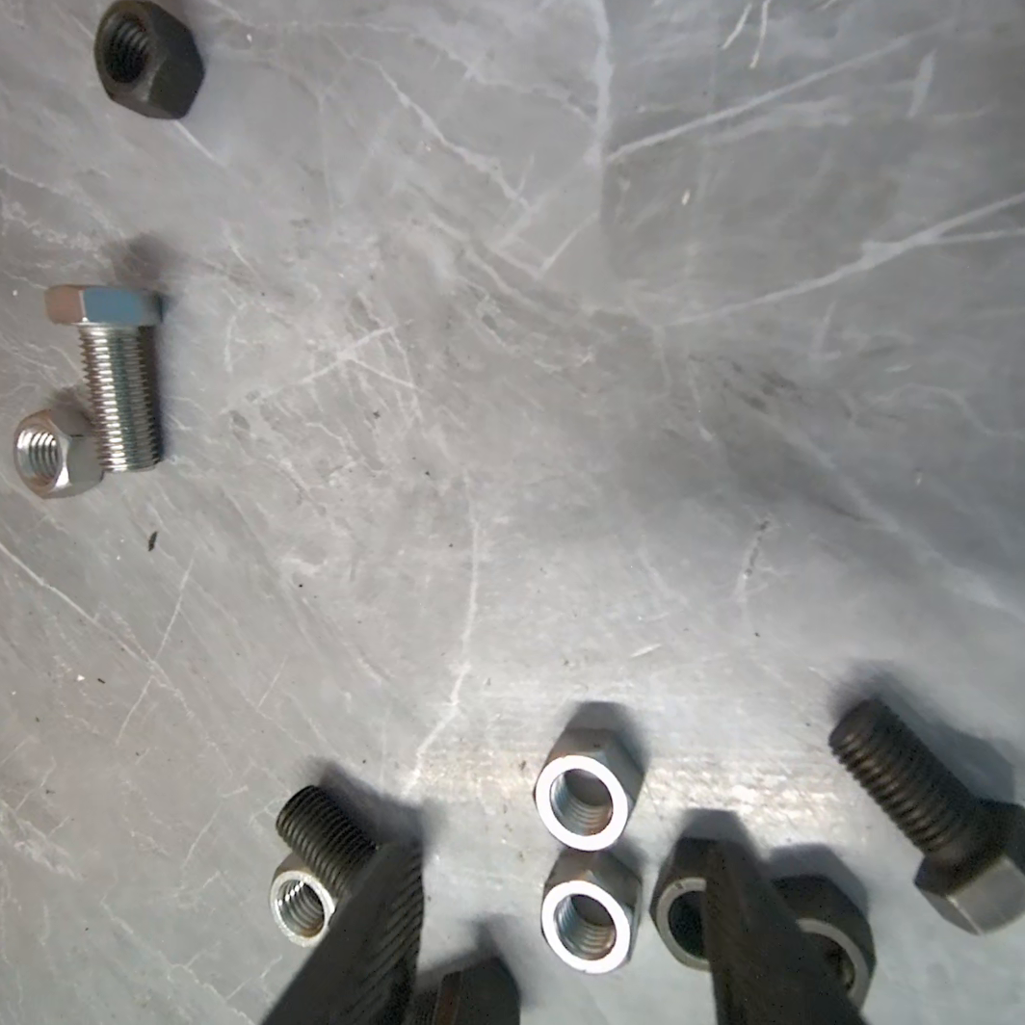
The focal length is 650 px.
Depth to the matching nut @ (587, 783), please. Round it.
Estimated at 0.17 m.
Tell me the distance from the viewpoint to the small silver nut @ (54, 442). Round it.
0.20 m.
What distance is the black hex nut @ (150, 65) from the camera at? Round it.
The depth is 0.17 m.
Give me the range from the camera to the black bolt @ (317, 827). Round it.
Estimated at 0.18 m.
